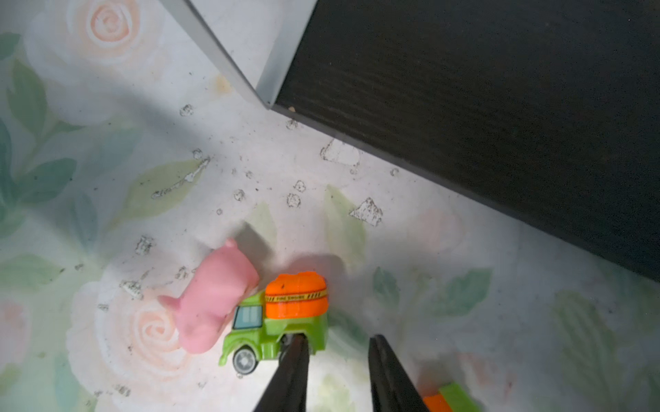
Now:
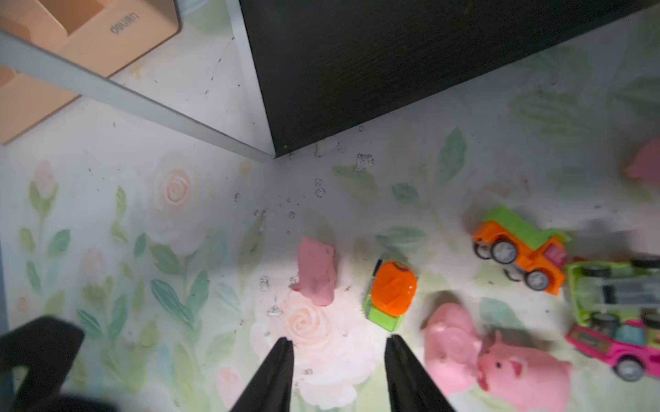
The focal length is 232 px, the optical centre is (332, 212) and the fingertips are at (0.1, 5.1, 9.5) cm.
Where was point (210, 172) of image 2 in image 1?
[173, 45]
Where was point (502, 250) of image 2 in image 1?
out of view
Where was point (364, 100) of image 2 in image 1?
[425, 147]
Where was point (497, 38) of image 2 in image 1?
[607, 221]
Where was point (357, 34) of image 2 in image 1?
[477, 62]
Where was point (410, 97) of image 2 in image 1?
[470, 190]
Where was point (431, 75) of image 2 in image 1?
[514, 192]
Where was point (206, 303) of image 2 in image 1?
[46, 203]
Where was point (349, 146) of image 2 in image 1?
[366, 179]
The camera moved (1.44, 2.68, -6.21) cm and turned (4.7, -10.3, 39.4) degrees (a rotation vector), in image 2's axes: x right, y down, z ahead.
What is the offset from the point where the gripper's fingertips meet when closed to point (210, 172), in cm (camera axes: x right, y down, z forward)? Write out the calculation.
Same point in image 1: (173, 45)
Lens distortion: small, but non-square pixels can throw off triangulation
Estimated depth ≈ 22.5 cm
Right of the camera ≈ -11.8 cm
Down from the camera ≈ -3.6 cm
Offset = (right, down, depth) − fingertips = (-11.8, -3.6, 22.5) − (0.1, 5.1, 9.5) = (-11.9, -8.7, 13.0) cm
Between the fingers? no
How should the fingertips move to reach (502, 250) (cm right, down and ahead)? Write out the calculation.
Same point in image 1: out of view, so can't triangulate
Estimated depth ≈ 13.4 cm
Right of the camera ≈ 9.9 cm
Down from the camera ≈ 2.0 cm
Offset = (right, down, depth) − fingertips = (9.9, 2.0, 13.4) − (0.1, 5.1, 9.5) = (9.8, -3.1, 3.9) cm
Between the fingers? no
